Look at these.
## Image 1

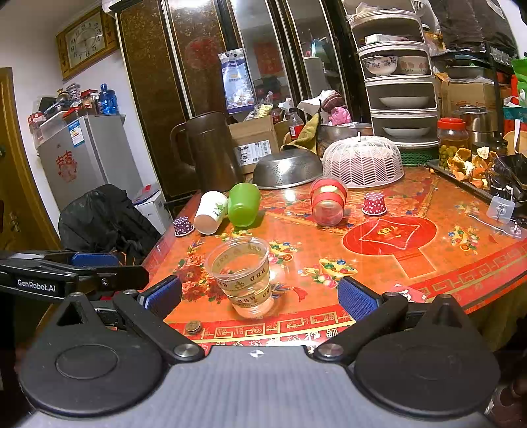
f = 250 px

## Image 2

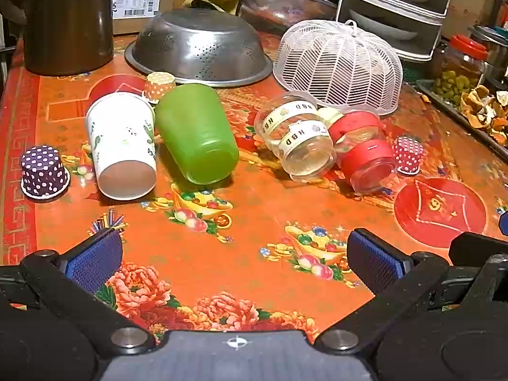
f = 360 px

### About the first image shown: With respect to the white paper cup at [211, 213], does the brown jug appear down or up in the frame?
Up.

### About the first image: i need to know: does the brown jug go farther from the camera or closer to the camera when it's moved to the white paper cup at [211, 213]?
Closer.

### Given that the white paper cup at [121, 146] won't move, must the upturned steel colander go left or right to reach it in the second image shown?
Left.

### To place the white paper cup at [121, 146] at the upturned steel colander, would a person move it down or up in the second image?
Up.

